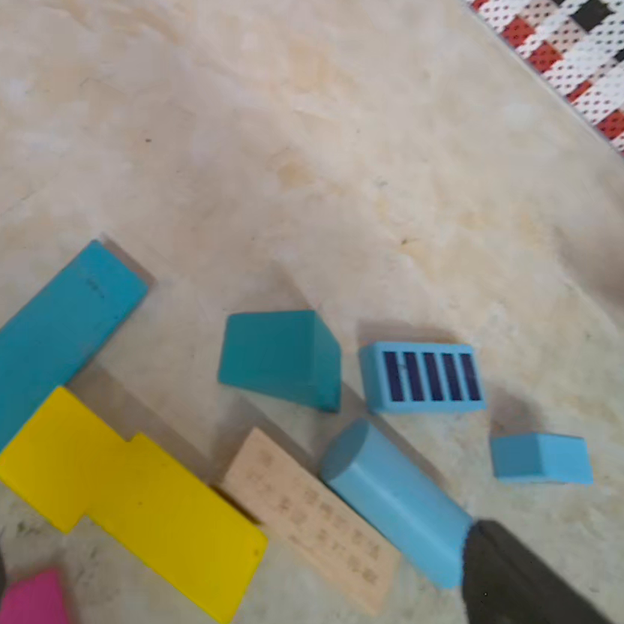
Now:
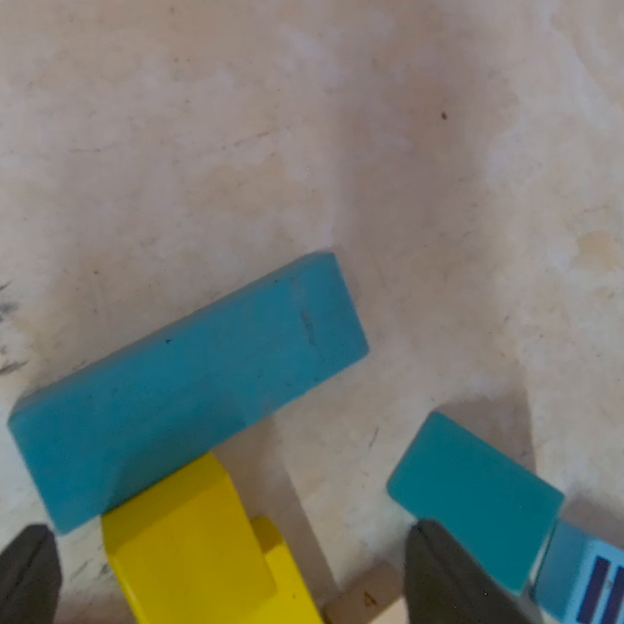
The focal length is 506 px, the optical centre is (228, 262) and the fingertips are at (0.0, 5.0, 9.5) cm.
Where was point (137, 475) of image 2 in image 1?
[8, 426]
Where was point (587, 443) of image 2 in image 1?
[353, 292]
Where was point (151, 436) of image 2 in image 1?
[8, 399]
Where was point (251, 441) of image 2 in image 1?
[97, 386]
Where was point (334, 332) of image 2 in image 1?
[115, 284]
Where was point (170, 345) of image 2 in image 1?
[0, 336]
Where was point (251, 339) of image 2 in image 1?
[57, 310]
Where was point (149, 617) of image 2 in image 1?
[38, 499]
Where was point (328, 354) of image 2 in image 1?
[118, 299]
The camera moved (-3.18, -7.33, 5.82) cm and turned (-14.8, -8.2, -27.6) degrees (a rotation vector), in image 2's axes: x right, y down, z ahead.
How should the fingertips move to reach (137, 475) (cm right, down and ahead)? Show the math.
Same point in image 1: (8, 426)
Lens distortion: small
Corrected for the turn = (8, 426) rotated by (14.8, 8.2, 27.6) degrees = (75, 196)
Parallax in y = 196 - 475 = -279 px
Pixels from centre = 196 - 262 = -66 px
Depth = (focal length * move down - pixels from centre * move ahead) / parallax = (506 * (-7.33) - (-66) * 5.82) / (-279) = (-3708.98 - (-384.12)) / (-279) = -3324.86 / (-279) = 11.9 cm
Right of the camera ~ -2.1 cm
Down from the camera ~ 4.7 cm
Offset = (right, down, depth) - fingertips = (-2.1, 4.7, 11.9) - (0.0, 5.0, 9.5) = (-2.1, -0.3, 2.4) cm
Between the fingers? no
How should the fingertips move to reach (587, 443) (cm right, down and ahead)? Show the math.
Same point in image 1: (353, 292)
Lens distortion: small
Corrected for the turn = (353, 292) rotated by (14.8, 8.2, 27.6) degrees = (433, 239)
Parallax in y = 239 - 443 = -204 px
Pixels from centre = 239 - 262 = -23 px
Depth = (focal length * move down - pixels from centre * move ahead) / parallax = (506 * (-7.33) - (-23) * 5.82) / (-204) = (-3708.98 - (-133.86)) / (-204) = -3575.12 / (-204) = 17.5 cm
Right of the camera ~ 12.4 cm
Down from the camera ~ 5.9 cm
Offset = (right, down, depth) - fingertips = (12.4, 5.9, 17.5) - (0.0, 5.0, 9.5) = (12.4, 0.9, 8.0) cm
Between the fingers? no
